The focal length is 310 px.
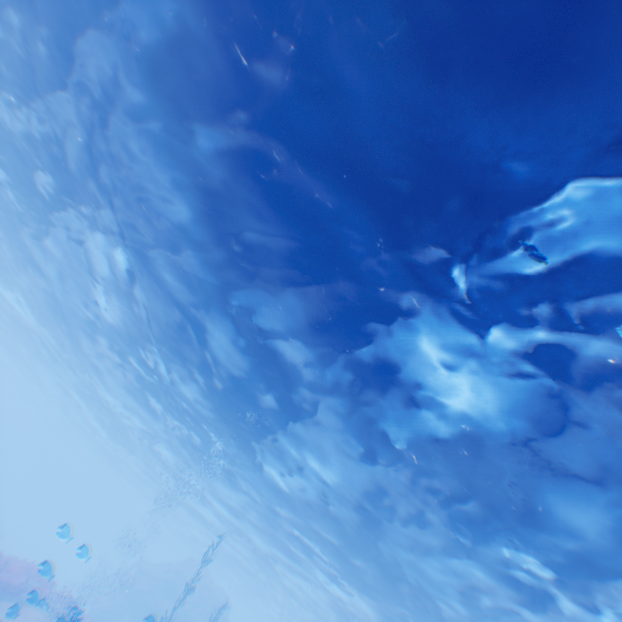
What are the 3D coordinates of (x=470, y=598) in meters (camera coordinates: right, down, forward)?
(7.32, 13.14, 14.23)

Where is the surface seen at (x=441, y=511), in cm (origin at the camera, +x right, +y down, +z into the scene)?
(505, 775, 1202)

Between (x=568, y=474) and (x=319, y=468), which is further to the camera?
(x=319, y=468)

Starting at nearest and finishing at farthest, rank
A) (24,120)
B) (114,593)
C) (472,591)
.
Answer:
1. (24,120)
2. (472,591)
3. (114,593)

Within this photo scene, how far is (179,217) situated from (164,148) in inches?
86.9

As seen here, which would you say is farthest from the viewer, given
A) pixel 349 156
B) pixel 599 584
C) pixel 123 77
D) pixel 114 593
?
pixel 114 593

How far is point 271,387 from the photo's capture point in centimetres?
1374

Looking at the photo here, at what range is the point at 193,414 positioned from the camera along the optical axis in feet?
67.0

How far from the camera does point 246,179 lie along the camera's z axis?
28.8 ft

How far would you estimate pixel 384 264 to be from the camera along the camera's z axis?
7.93 m

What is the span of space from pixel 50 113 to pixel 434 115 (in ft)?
46.5

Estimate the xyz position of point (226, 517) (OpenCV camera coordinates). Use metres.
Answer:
(-8.16, 20.04, 30.17)

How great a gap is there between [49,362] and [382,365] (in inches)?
1659

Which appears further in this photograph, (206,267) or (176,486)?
(176,486)

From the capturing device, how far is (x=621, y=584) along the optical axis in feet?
30.5

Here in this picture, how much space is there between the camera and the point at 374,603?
21125 mm

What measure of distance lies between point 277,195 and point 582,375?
845cm

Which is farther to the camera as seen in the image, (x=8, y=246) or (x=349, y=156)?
(x=8, y=246)

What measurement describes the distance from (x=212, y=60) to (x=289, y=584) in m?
41.0

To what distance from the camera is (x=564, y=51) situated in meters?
4.65

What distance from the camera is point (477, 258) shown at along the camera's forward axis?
22.1ft

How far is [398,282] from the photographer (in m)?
7.97

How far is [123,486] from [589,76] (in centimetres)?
7741
